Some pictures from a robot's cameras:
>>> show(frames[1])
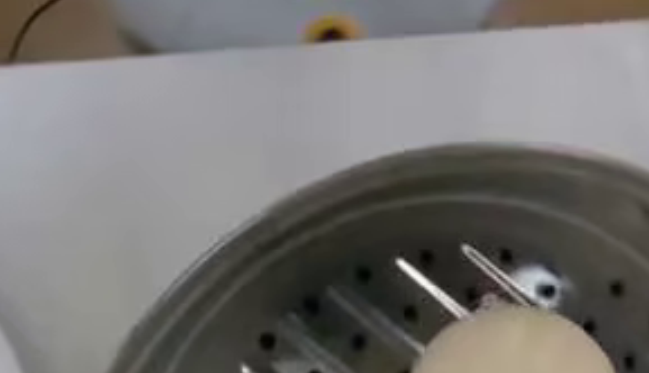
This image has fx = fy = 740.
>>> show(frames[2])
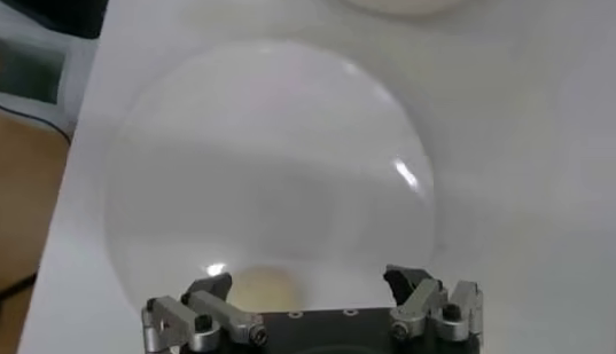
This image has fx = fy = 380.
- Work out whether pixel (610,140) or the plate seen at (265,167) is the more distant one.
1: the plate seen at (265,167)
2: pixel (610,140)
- 2
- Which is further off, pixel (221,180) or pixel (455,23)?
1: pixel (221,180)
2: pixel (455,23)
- 2
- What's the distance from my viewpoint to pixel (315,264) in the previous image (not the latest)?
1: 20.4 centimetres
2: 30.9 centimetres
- 2
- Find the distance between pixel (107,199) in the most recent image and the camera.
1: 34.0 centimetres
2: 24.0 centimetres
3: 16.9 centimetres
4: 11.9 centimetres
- 1
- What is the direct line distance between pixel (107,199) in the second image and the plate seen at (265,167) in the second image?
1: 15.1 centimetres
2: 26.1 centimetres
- 1
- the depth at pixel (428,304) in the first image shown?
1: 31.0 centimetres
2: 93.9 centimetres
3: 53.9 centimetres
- 1
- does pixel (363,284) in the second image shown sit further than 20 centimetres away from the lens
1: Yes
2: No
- 1
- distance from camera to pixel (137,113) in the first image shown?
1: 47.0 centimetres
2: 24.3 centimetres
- 1
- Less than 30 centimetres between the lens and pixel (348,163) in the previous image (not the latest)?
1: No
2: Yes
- 1
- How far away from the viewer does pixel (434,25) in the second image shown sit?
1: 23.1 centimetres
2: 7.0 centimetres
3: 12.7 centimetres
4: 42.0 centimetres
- 4
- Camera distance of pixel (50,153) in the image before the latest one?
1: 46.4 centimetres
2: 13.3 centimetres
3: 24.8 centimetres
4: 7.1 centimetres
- 1
